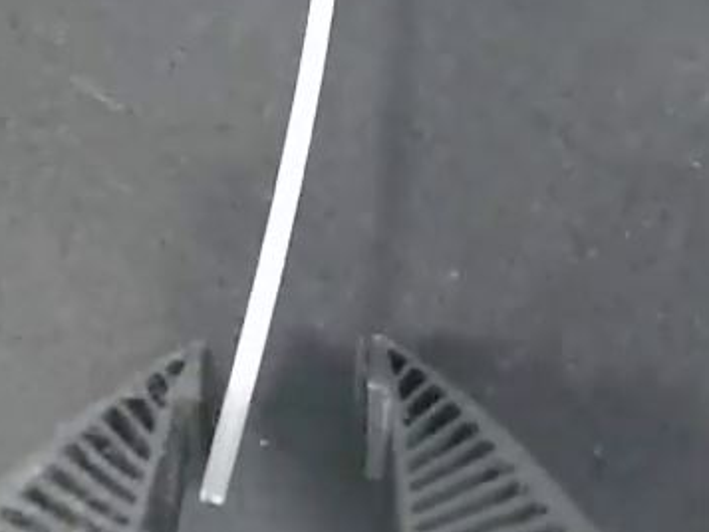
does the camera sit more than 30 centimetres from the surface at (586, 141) No
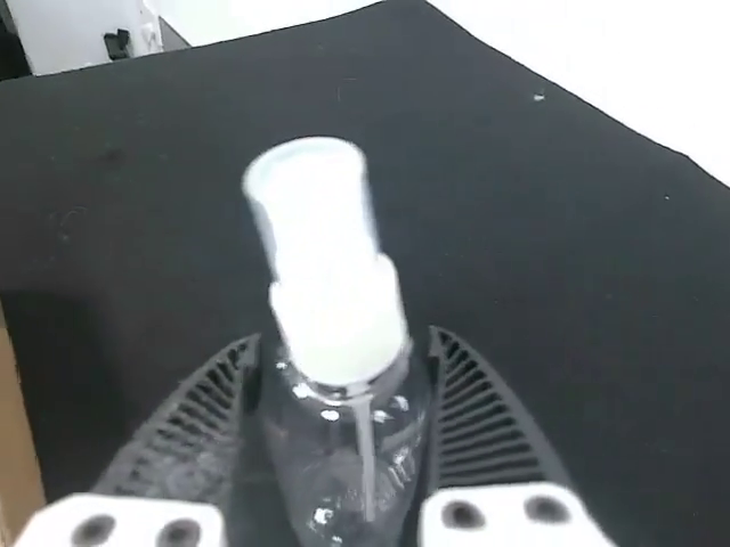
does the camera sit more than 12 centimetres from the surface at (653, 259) Yes
